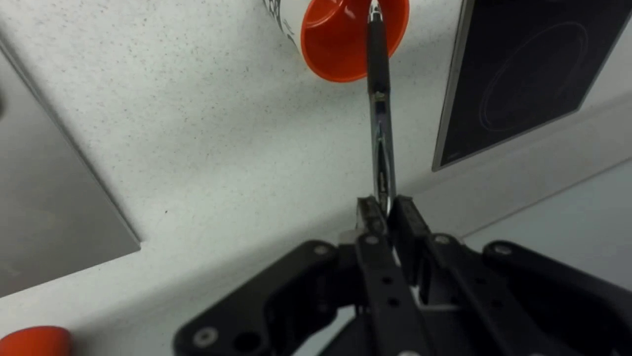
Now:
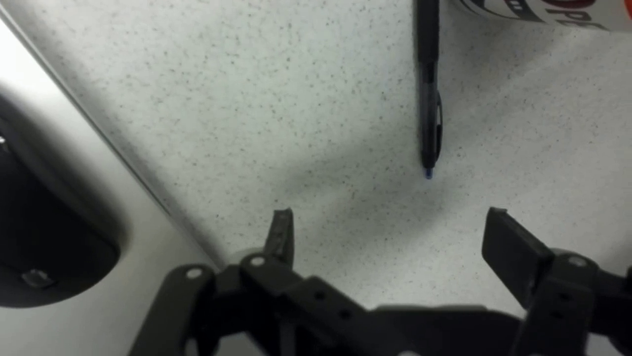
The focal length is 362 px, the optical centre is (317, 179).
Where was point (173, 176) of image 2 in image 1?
[43, 72]
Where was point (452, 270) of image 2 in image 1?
[255, 185]
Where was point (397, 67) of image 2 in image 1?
[225, 42]
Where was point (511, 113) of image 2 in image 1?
[305, 91]
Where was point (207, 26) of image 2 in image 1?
out of view
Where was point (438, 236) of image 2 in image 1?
[247, 160]
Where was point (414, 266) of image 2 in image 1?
[227, 177]
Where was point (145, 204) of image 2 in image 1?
[19, 88]
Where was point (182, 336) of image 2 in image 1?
on the gripper
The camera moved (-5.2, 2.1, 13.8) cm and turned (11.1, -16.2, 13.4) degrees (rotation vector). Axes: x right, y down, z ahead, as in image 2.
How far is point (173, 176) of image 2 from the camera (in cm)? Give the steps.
In image 1: (43, 72)
Lens distortion: small
With the camera's turn undone = (43, 72) rotated by (-11.1, 16.2, -13.4) degrees = (175, 199)
Parallax in y = 199 - 176 = 23 px
Pixels from centre = 199 - 179 = 20 px
Depth = (focal length * move down - pixels from centre * move ahead) / parallax = (362 * 2.1 - 20 * 13.8) / 23 = (760.2 - 276) / 23 = 484.2 / 23 = 21.1 cm
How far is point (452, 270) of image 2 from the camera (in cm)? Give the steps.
In image 1: (255, 185)
Lens distortion: small
With the camera's turn undone = (255, 185) rotated by (-11.1, 16.2, -13.4) degrees = (369, 258)
Parallax in x = 369 - 452 = -83 px
Pixels from centre = 369 - 317 = 52 px
Depth = (focal length * move right - pixels from centre * move ahead) / parallax = (362 * (-5.2) - 52 * 13.8) / (-83) = (-1882.4 - 717.6) / (-83) = -2600 / (-83) = 31.3 cm
